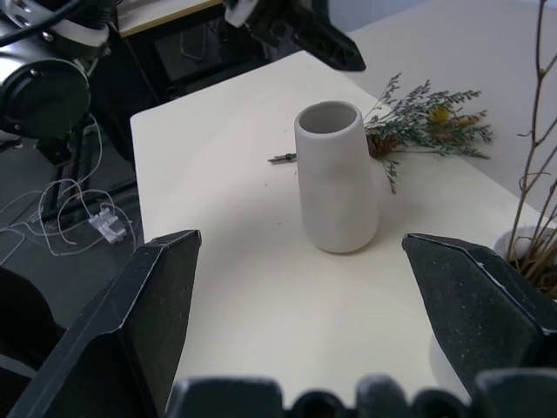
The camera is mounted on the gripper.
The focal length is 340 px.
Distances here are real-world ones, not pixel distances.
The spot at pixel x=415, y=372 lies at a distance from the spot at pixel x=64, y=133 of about 333 mm.
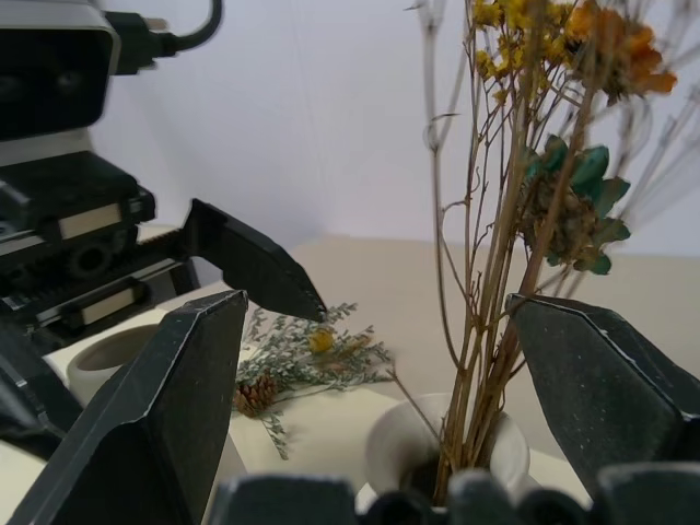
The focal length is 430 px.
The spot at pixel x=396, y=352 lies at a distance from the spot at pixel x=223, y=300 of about 384 mm.
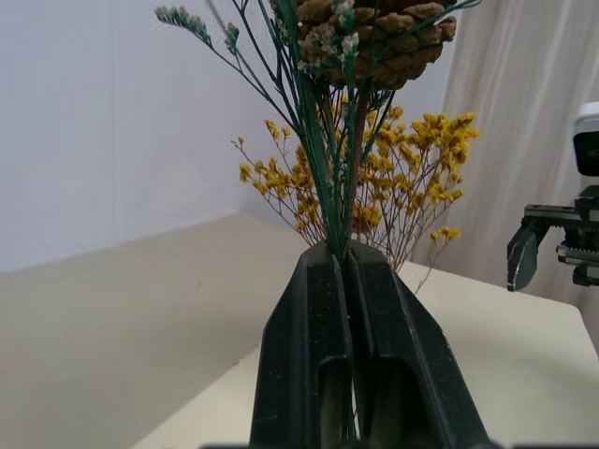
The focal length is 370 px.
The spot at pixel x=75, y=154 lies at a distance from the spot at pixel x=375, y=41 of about 616 mm.
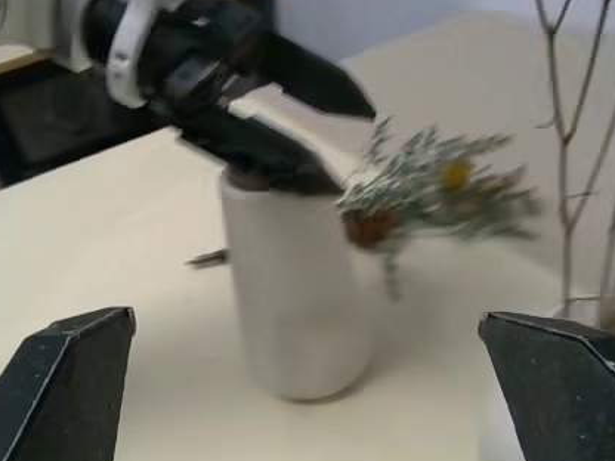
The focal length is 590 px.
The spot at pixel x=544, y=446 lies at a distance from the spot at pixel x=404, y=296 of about 329 mm.
